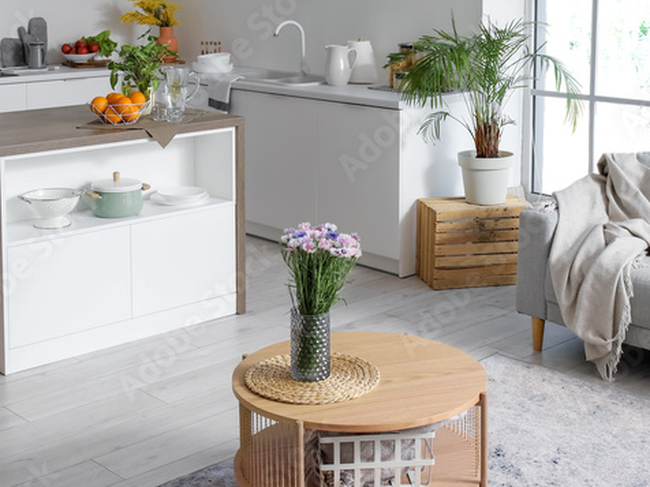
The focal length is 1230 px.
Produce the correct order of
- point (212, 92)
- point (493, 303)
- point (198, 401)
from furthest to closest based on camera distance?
point (212, 92)
point (493, 303)
point (198, 401)

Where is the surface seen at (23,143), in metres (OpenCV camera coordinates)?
(-1.06, -0.35, 4.33)

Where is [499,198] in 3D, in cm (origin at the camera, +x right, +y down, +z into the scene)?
(81, -21, 570)

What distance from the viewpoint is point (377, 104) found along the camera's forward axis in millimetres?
5781

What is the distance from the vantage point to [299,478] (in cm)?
301

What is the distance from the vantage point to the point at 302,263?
316 centimetres

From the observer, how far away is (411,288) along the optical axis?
5689 mm

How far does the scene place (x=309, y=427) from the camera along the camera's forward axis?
10.4 ft

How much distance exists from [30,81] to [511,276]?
2872 millimetres

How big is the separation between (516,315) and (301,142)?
1.59 m

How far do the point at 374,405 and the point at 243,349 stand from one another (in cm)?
175

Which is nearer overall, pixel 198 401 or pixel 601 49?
pixel 198 401

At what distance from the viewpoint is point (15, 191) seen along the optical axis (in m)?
4.62

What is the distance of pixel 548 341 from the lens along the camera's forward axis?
4911mm

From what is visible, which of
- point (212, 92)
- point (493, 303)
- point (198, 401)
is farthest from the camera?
point (212, 92)

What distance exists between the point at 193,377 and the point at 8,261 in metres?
0.78

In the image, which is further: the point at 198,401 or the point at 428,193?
the point at 428,193

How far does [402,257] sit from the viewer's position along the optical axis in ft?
19.0

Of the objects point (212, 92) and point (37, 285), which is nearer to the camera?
point (37, 285)

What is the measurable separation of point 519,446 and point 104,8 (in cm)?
467

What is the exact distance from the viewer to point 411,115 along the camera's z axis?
18.8ft

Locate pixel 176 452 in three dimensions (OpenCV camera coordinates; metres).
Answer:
(-0.46, 0.65, 3.82)

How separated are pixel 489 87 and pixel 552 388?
178 centimetres
